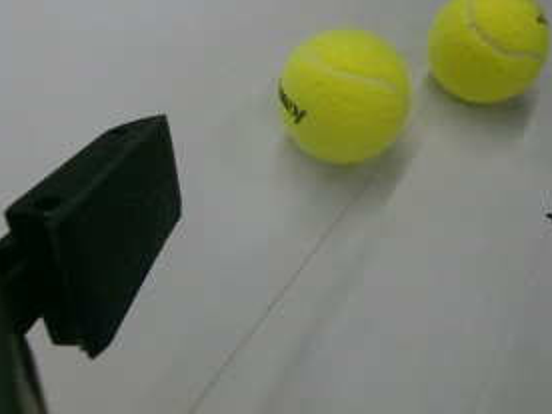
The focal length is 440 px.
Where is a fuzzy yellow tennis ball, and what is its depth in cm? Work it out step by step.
Position in the image: (489, 35)
Edge pixels: (429, 44), (549, 44)
Size in pixels = 549 - 429 = 120 px
Physical size ≈ 6.3 cm
Distance from the camera = focal length * physical size / size in pixels = 440 * 6.3 / 120 = 23.1 cm
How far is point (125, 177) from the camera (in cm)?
7.7
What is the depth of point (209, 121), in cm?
24.7
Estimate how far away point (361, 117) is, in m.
0.19
